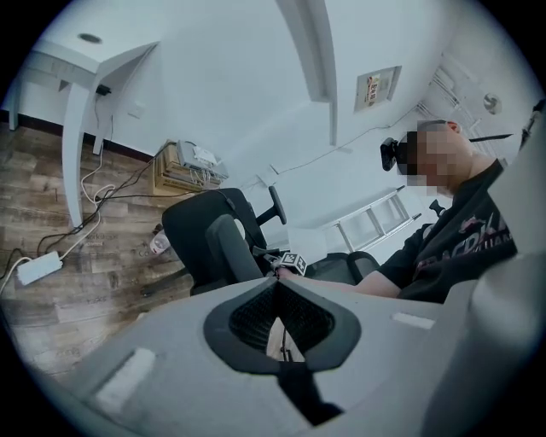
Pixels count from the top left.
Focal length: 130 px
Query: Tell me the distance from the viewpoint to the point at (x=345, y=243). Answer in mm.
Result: 1308
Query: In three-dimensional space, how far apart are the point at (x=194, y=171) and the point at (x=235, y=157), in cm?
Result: 46.7
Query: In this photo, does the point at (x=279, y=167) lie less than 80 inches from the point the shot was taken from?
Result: Yes.
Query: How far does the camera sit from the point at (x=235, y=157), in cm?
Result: 110.8
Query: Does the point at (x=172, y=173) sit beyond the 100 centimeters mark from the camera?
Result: No.
